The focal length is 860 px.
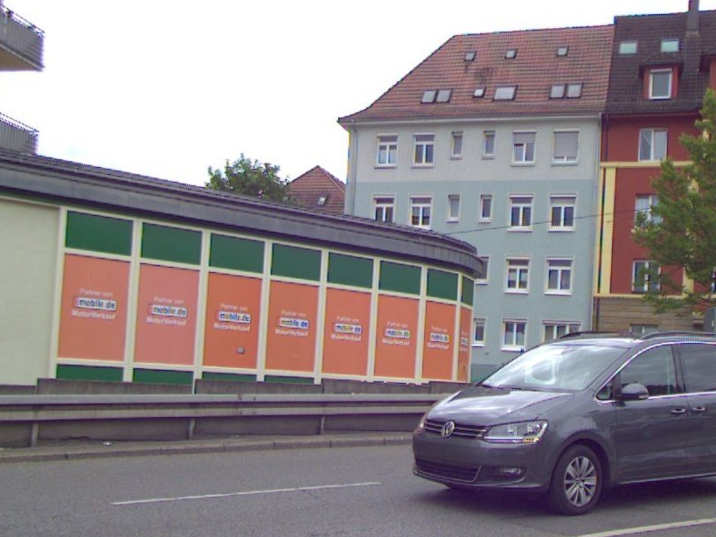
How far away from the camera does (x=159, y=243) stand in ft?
45.5

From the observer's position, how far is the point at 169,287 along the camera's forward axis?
547 inches

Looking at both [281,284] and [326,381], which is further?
[281,284]

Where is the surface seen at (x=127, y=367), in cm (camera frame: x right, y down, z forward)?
(-361, 149, 1343)

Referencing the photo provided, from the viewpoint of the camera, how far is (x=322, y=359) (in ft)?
50.9

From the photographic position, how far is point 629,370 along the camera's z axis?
27.8 ft

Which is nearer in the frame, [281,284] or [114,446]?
[114,446]

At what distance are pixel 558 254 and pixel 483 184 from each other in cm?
546

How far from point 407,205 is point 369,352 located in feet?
108

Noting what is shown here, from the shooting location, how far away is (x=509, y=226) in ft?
152

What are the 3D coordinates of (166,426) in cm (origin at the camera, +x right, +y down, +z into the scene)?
(-264, 209, 1179)

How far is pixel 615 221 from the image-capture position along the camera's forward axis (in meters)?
44.8

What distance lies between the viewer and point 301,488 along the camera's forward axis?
8081 mm

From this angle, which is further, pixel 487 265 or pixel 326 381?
pixel 487 265

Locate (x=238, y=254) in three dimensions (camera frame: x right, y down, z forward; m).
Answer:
(-2.02, -0.21, 14.65)

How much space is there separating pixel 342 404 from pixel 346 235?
3.58 meters

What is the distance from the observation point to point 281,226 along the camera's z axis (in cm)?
1519

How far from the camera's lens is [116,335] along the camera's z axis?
43.7 ft

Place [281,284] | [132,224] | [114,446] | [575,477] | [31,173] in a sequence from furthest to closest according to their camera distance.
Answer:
[281,284], [132,224], [31,173], [114,446], [575,477]

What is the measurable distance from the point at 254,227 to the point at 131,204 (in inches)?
86.7

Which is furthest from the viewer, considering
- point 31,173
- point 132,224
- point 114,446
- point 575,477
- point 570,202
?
point 570,202

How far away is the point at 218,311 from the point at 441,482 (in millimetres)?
6628

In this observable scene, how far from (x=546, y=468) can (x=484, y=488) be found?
2.91ft
